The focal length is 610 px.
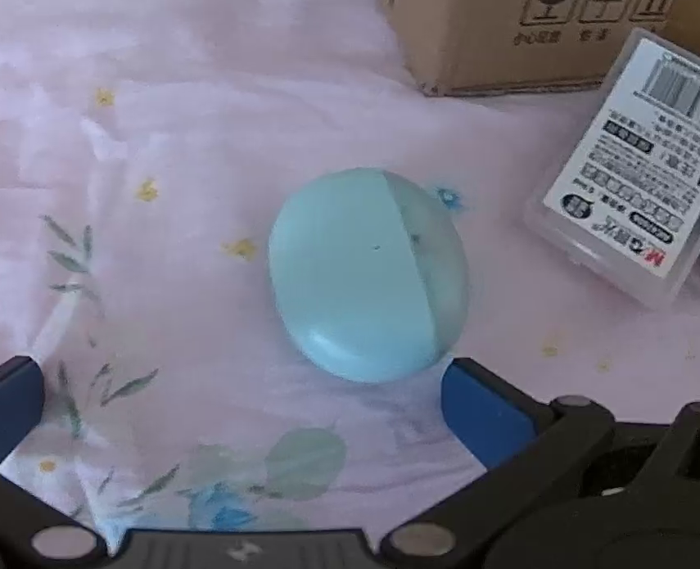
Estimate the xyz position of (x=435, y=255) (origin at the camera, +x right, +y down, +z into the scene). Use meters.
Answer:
(0.022, -0.007, 0.153)

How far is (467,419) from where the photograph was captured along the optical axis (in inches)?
5.15

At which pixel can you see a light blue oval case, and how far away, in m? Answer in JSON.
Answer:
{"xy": [368, 275], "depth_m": 0.148}

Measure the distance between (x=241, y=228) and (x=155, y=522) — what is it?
8.4cm

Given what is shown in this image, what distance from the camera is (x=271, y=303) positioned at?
163mm

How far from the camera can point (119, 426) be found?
0.460ft

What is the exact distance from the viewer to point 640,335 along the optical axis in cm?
17.3

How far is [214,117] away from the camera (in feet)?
0.61

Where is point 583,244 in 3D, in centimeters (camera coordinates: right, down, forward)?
(7.0, -1.0, 17.2)

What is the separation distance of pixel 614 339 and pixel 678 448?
0.10 metres

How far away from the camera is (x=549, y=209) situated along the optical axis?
17.6cm

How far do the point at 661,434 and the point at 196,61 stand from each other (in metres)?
0.18

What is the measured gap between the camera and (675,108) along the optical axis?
174 millimetres

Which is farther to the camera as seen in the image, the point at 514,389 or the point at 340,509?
the point at 340,509

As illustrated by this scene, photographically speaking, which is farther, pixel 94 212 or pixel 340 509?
pixel 94 212

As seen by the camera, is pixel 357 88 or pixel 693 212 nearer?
pixel 693 212

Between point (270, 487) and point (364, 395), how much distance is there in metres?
0.03

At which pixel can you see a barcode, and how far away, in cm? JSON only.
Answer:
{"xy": [688, 89], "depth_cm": 17.4}

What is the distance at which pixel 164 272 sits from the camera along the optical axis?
0.16m
